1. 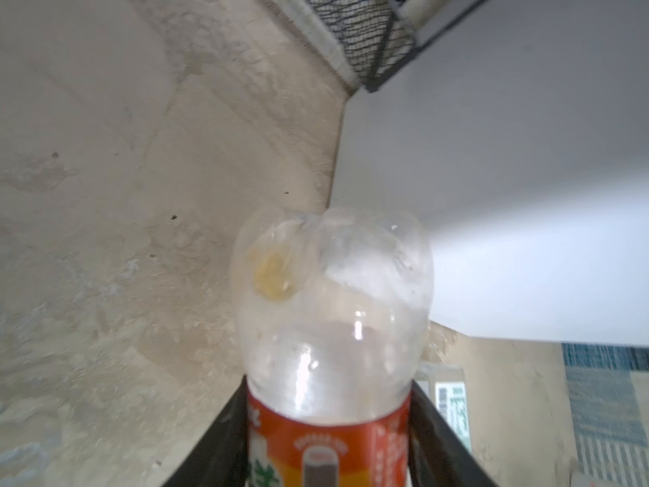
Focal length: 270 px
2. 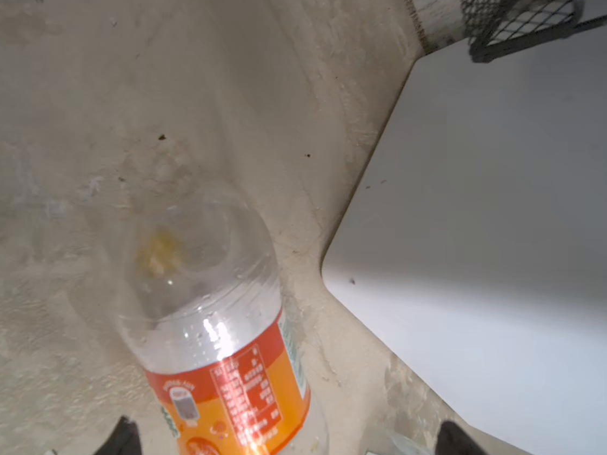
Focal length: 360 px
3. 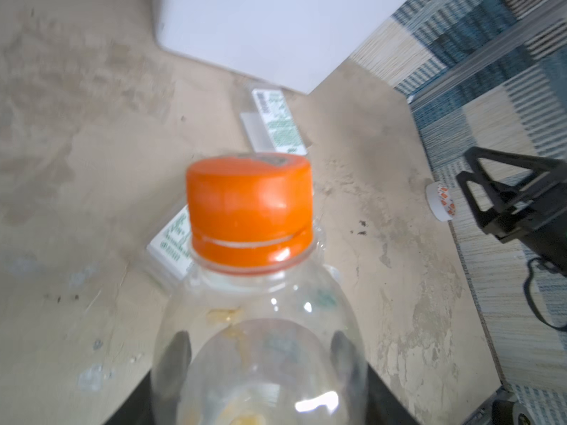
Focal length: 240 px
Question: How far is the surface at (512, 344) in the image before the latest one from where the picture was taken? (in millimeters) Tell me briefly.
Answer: Around 154 mm.

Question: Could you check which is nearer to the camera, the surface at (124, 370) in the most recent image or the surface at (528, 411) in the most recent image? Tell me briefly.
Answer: Closer: the surface at (124, 370) in the most recent image

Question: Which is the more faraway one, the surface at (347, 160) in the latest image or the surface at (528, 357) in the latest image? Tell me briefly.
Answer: the surface at (528, 357) in the latest image

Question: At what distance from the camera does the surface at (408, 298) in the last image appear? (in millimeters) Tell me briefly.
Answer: Looks like 441 mm.

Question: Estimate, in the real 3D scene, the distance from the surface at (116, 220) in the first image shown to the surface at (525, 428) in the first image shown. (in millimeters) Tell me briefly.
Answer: Approximately 569 mm.

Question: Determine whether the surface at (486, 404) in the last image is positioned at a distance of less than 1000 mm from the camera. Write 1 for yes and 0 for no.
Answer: 1

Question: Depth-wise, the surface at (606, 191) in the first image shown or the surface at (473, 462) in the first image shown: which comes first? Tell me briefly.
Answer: The surface at (473, 462) in the first image shown, it seems.

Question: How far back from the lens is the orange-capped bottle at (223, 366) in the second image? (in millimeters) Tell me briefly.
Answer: The depth is 115 mm.

